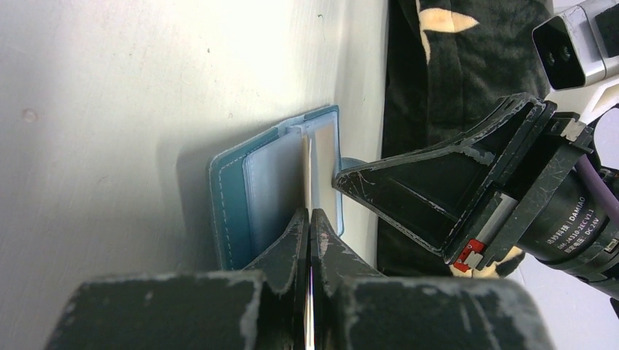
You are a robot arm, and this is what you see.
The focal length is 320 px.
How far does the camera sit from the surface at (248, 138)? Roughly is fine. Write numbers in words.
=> Five inches.
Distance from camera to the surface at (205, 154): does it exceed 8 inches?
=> No.
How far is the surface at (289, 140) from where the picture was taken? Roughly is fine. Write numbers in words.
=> Six inches.
